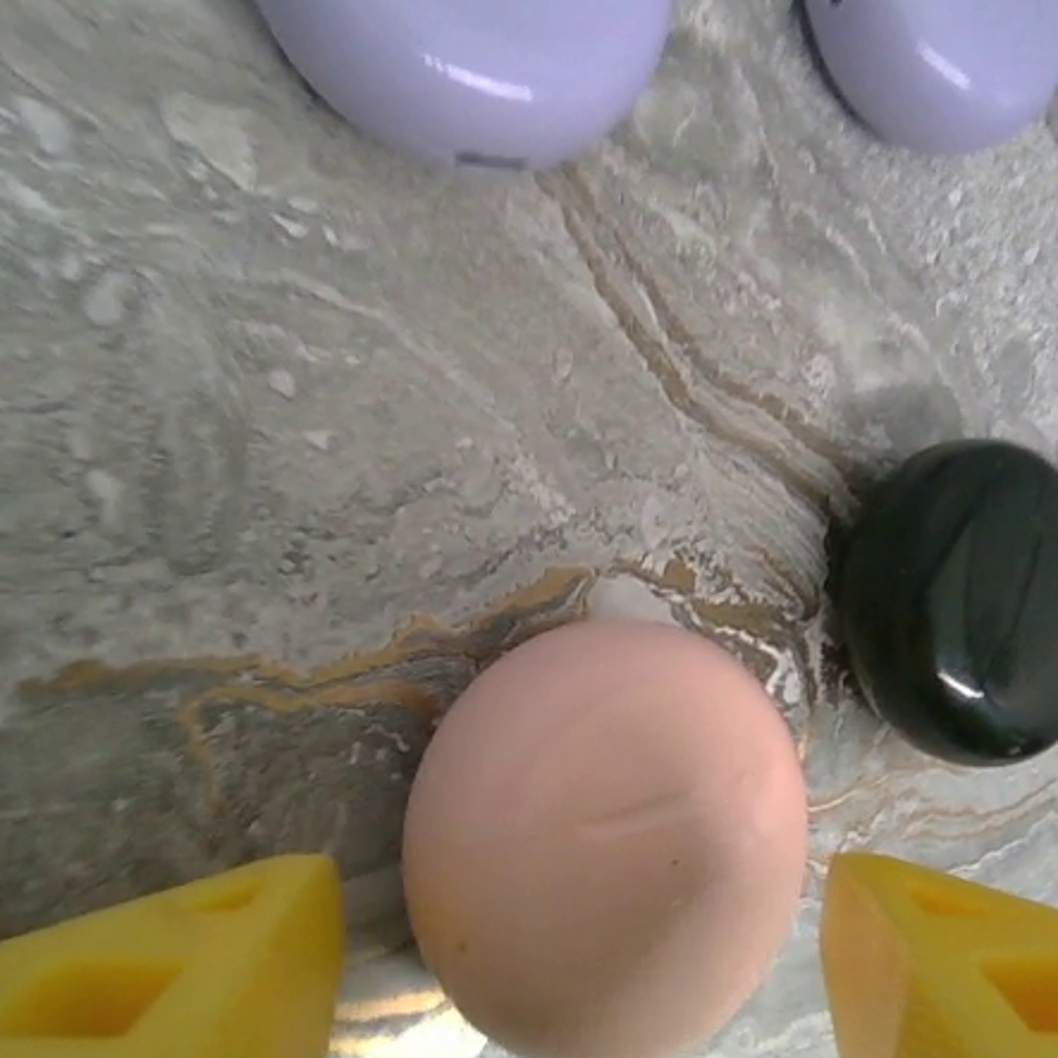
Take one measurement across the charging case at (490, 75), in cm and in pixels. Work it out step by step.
Actual span ≈ 3.9 cm
Endpoints: (302, 75), (653, 75)
Span in the image = 653 - 302 = 351 px
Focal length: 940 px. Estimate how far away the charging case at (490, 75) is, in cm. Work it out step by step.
Distance from the camera = focal length × actual span / span in the image = 940 × 3.9 / 351 = 10.4 cm
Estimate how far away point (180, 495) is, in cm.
9.4
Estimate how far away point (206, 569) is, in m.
0.10
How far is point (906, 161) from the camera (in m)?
0.15
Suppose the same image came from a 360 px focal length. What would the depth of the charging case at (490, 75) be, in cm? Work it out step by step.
Distance from the camera = focal length × actual span / span in the image = 360 × 3.9 / 351 = 4.0 cm
